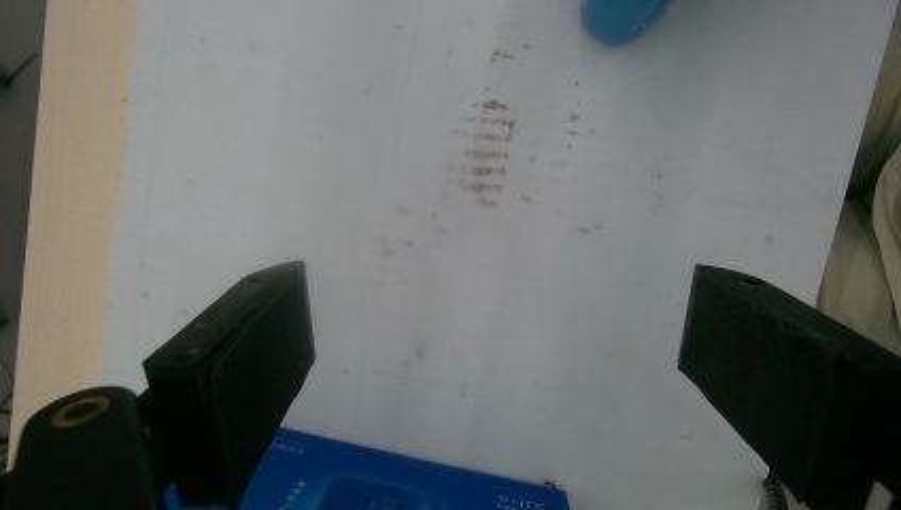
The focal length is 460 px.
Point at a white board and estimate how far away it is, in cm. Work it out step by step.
Pixel: (502, 171)
Endpoints: (113, 255), (825, 255)
Span in the image = 825 − 113 = 712 px
Real span ≈ 50.5 cm
Distance = focal length × real span / span in the image = 460 × 50.5 / 712 = 32.6 cm
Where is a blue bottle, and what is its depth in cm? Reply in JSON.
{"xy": [617, 20], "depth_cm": 26.7}
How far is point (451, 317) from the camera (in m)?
0.327
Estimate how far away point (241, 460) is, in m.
0.070
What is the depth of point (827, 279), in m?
0.419
